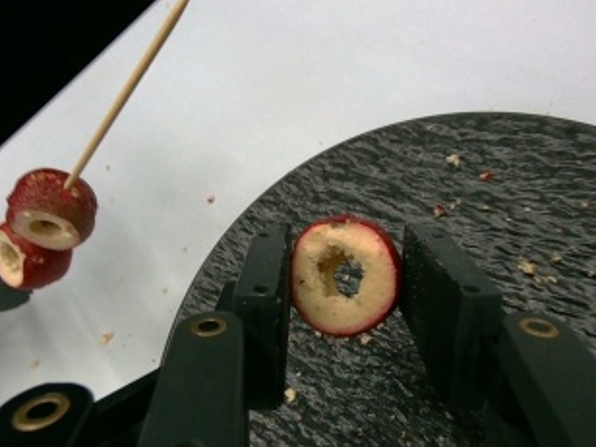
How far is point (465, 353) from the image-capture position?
0.072 meters

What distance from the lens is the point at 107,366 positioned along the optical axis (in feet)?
0.700

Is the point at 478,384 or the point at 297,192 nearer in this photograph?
the point at 478,384

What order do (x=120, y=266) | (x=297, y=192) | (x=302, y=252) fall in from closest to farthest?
1. (x=302, y=252)
2. (x=297, y=192)
3. (x=120, y=266)

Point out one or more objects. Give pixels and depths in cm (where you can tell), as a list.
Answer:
- black plate (531, 186): 15.0 cm
- cored red fruit slice (345, 275)

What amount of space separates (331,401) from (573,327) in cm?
8.3

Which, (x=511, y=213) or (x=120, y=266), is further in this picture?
(x=120, y=266)

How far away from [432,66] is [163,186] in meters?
0.173

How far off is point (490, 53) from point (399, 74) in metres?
0.046

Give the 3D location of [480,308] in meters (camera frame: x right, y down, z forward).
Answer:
(0.031, 0.014, 0.069)

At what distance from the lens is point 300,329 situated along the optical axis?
0.548 ft

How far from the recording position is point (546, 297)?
0.443 ft

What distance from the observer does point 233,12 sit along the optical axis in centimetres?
34.1

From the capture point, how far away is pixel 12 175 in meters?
0.362

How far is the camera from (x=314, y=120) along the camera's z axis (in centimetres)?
23.7

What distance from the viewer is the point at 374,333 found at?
0.509ft

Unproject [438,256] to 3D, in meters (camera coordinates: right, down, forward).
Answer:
(0.028, 0.006, 0.082)
